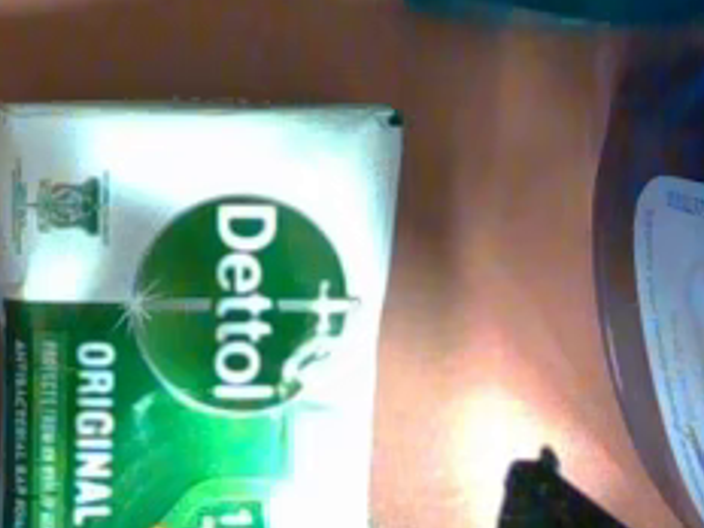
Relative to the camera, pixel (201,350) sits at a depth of 12.5 cm.
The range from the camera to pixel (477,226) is 16.3 cm.
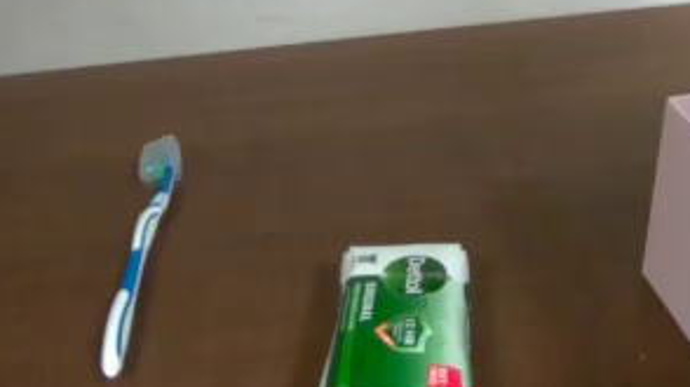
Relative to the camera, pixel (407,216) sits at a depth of 41.1 cm.
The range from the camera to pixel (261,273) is 38.6 cm.
